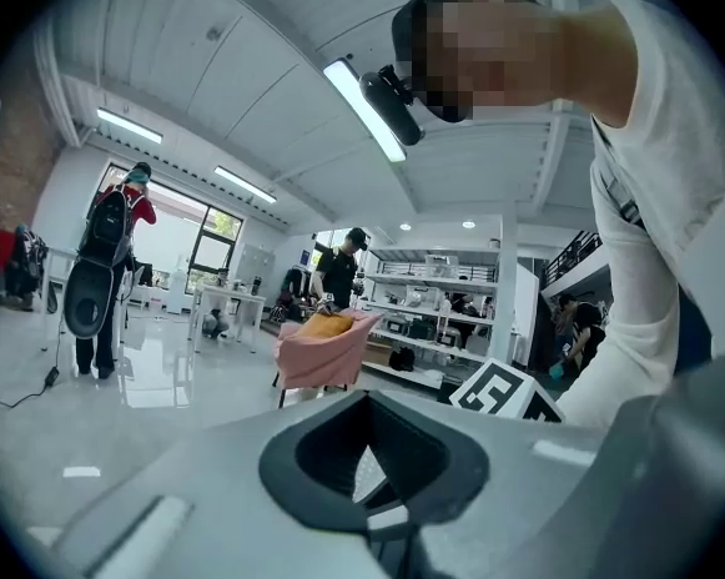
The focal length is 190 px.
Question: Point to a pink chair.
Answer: 326,347

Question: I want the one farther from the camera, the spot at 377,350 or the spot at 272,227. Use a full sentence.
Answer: Between the spot at 377,350 and the spot at 272,227, the object deeper in the scene is the spot at 272,227.

